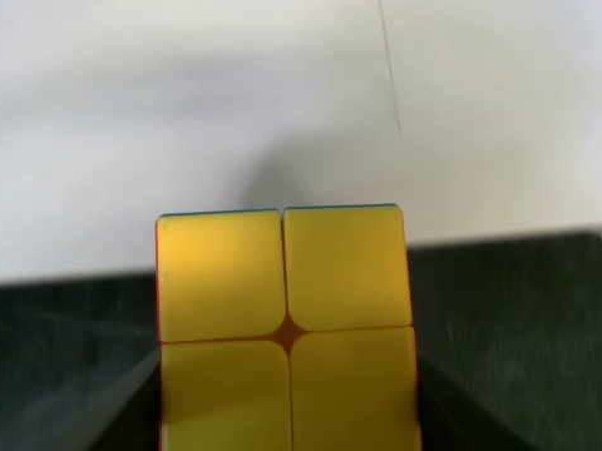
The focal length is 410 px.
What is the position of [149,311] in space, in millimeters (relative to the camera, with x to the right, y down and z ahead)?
(-89, 51, 239)

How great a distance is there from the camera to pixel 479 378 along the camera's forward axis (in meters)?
0.26

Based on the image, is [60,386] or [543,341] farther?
[543,341]

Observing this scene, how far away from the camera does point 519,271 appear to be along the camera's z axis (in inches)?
11.15

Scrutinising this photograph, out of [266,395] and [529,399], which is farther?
[529,399]

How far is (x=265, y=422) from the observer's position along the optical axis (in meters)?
0.07

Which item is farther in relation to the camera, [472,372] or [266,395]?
[472,372]

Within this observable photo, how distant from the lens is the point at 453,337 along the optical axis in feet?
0.87

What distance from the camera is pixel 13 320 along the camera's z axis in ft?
0.74

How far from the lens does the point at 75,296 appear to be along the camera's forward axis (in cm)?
23.4

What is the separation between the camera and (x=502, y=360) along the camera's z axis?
0.27 metres

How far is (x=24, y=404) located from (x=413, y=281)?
9.35 inches

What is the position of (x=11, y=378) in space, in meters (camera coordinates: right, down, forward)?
(-0.159, 0.085, 0.219)

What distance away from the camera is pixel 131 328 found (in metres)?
0.23

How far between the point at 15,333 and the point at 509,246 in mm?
314

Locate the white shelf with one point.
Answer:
(269,113)

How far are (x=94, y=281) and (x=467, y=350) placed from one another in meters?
0.23

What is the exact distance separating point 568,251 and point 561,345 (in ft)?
0.22

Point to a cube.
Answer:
[284,320]
